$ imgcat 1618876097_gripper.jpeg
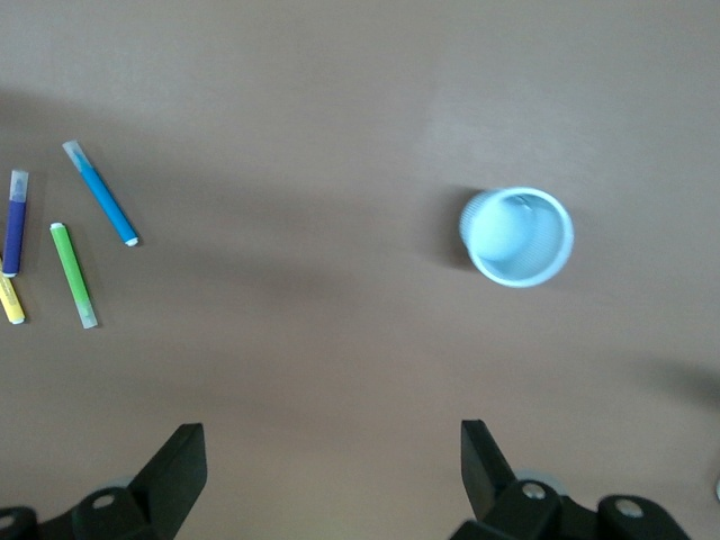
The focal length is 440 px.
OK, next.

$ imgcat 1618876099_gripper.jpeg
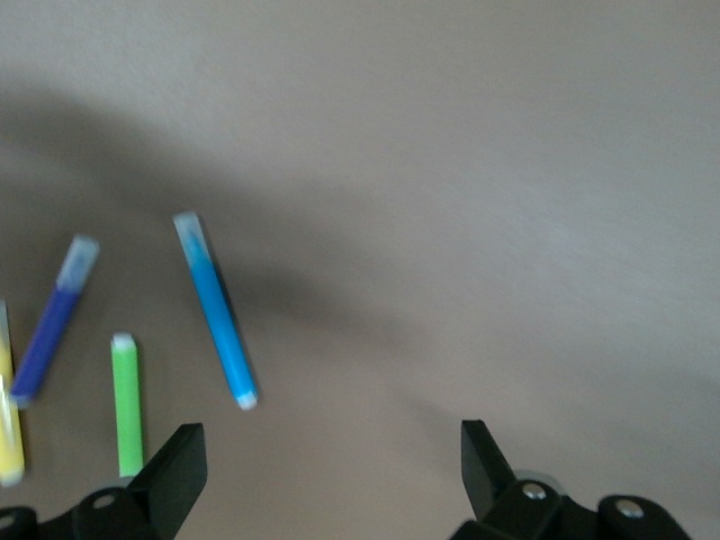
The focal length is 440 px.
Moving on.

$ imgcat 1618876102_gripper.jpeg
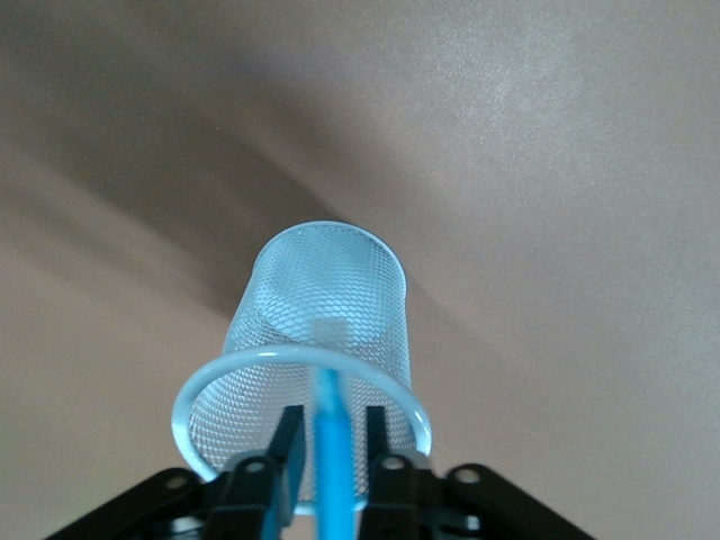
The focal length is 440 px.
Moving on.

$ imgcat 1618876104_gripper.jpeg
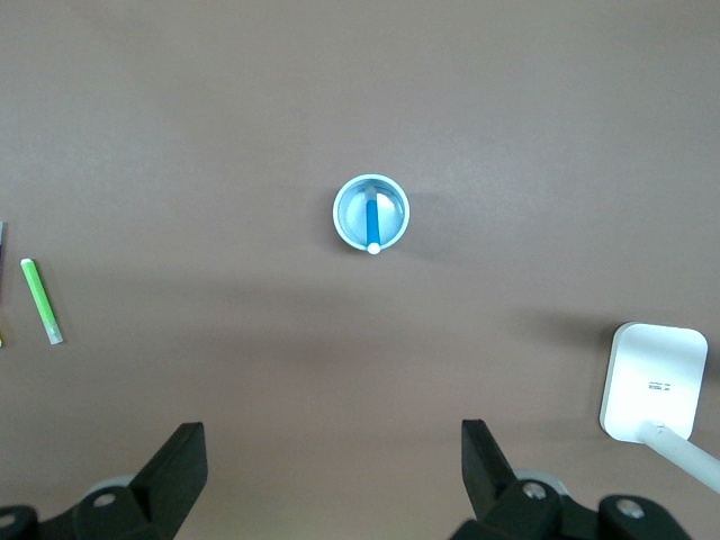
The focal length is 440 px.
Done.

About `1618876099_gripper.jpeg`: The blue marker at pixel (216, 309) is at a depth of 27.5 centimeters.
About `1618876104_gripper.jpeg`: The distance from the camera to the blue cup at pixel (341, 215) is 52.8 centimeters.
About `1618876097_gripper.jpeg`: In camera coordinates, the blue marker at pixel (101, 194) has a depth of 48.7 centimeters.
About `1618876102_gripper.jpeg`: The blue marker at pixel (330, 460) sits 13.9 centimeters from the camera.
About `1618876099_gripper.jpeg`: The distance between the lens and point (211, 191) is 28.0 centimeters.
